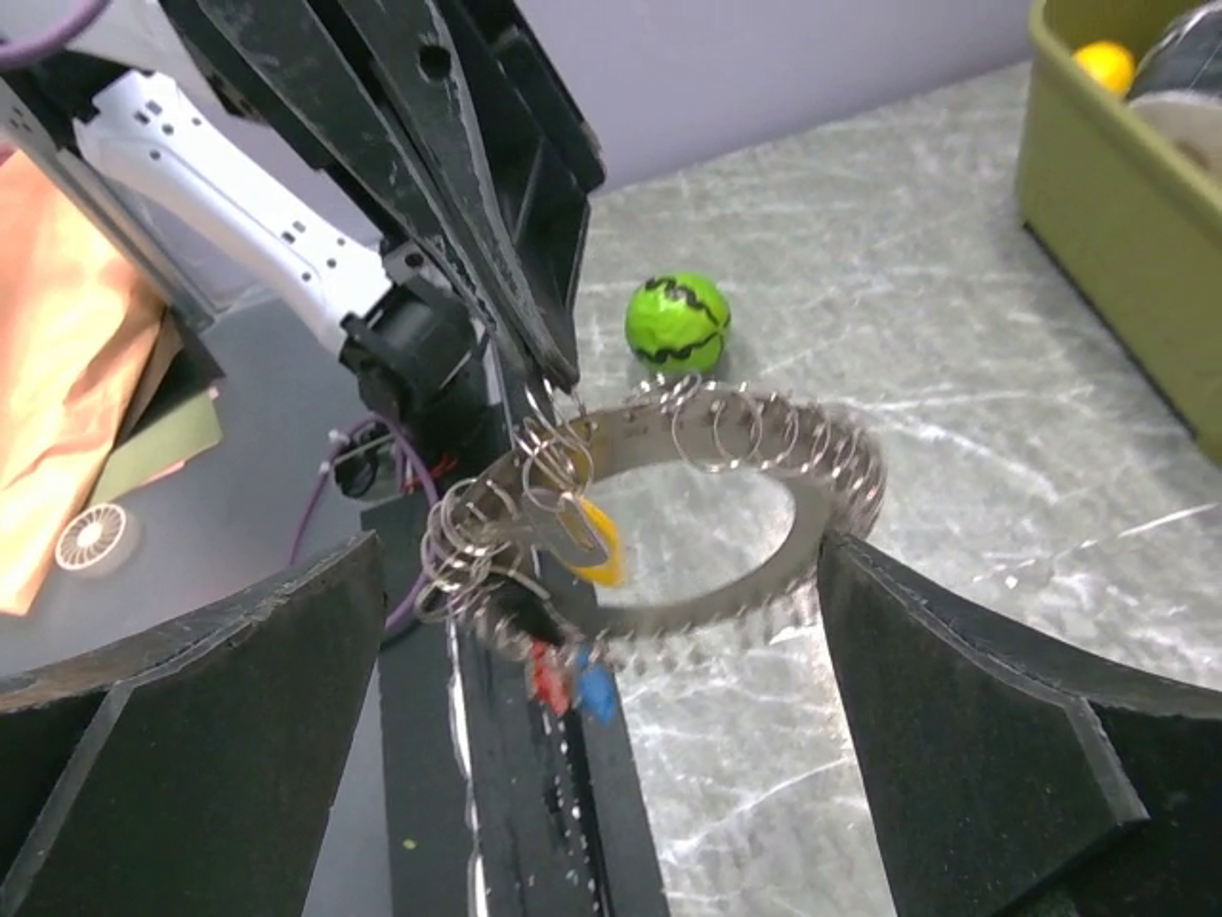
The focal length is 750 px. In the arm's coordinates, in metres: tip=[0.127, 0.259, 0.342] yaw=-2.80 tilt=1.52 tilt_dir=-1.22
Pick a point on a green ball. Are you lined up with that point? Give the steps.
Green ball: at (676, 325)
Going straight down, the gripper lands at: (736, 846)
Offset right in the image ≈ -0.011 m
Offset up in the image ≈ 0.334 m
Image right, in the arm's axes = (cos(yaw), sin(yaw)) = (cos(-2.80), sin(-2.80)) = (-0.942, -0.335)
Image up, in the arm's axes = (-sin(yaw), cos(yaw)) = (0.335, -0.942)
Move = offset right × image right + offset up × image up = -0.011 × (-0.942, -0.335) + 0.334 × (0.335, -0.942) = (0.122, -0.311) m
Goal = tip + move = (0.127, 0.259) + (0.122, -0.311) = (0.249, -0.052) m
Distance to move = √(0.122² + (-0.311)²) = 0.334 m
Lined up (within 0.02 m)? 0.334 ≥ 0.02, so no
